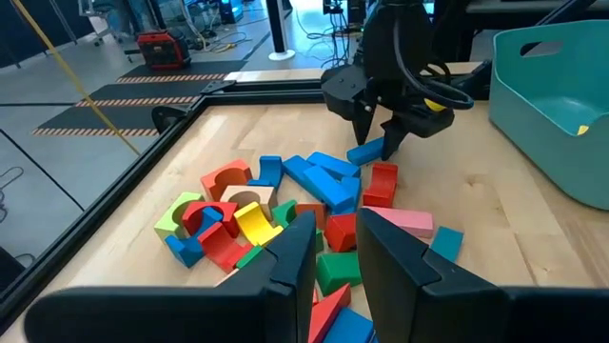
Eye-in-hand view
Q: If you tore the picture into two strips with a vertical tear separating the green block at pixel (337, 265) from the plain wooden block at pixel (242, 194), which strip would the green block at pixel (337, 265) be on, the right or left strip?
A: right
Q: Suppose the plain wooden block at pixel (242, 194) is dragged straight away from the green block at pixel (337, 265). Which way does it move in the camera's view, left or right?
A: left
